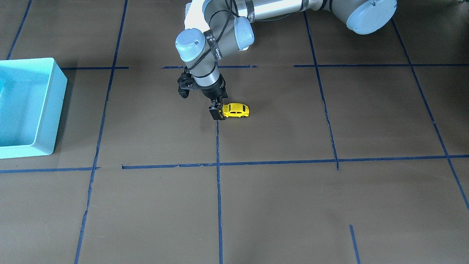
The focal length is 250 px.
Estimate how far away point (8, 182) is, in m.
0.78
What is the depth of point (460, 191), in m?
0.83
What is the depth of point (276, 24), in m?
1.10
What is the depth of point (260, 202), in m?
0.79
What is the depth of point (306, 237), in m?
0.75
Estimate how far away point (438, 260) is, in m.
0.75
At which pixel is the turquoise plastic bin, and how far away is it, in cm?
(33, 91), 91.0 cm
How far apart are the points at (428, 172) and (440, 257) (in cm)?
25.9
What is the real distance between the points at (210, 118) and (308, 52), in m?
0.51
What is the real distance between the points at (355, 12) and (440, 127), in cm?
58.3
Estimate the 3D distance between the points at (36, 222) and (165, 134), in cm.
44.8
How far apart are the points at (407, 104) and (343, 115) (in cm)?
26.2
